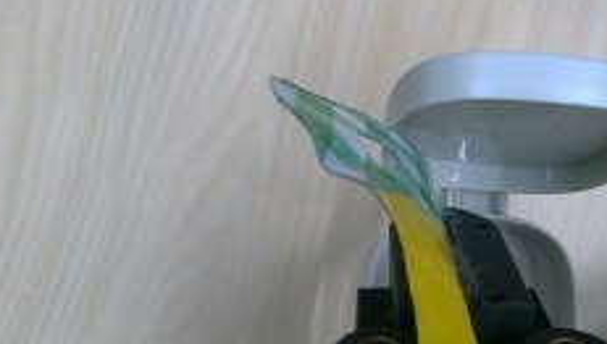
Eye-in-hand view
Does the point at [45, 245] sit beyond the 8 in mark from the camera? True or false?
True
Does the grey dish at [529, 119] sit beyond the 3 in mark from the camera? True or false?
True
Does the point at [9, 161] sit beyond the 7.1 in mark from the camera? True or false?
True
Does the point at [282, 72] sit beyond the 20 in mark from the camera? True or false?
False
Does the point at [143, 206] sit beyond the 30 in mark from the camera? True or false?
False
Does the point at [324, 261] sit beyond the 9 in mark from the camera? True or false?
True
